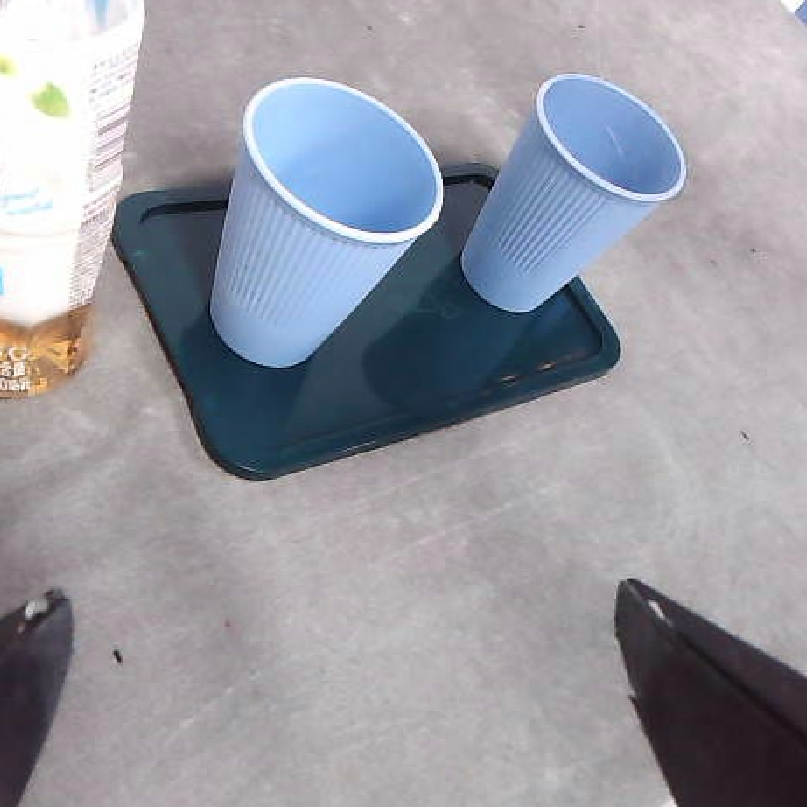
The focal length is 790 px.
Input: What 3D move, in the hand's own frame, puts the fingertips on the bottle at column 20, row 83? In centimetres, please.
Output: Left by 8.3 centimetres; up by 8.0 centimetres; forward by 11.4 centimetres.
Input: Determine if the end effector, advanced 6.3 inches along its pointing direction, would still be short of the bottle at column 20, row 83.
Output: No.
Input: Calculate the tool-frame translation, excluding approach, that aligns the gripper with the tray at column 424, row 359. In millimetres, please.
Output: Right by 40 millimetres; down by 47 millimetres.
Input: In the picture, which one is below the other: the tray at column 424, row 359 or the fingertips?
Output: The fingertips.
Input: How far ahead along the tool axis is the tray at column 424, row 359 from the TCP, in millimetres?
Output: 298 millimetres.
